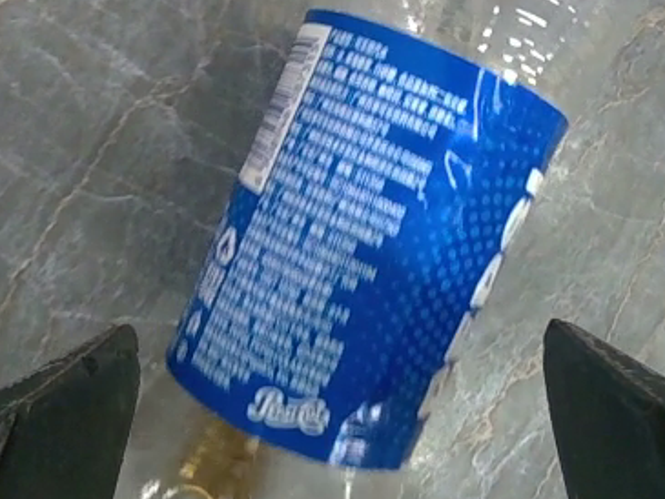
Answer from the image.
- Left or right of the claw is the label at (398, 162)?
- right
- How far is the label from me, looking through this camera? Use centimeters. Round it.
- approx. 12 cm
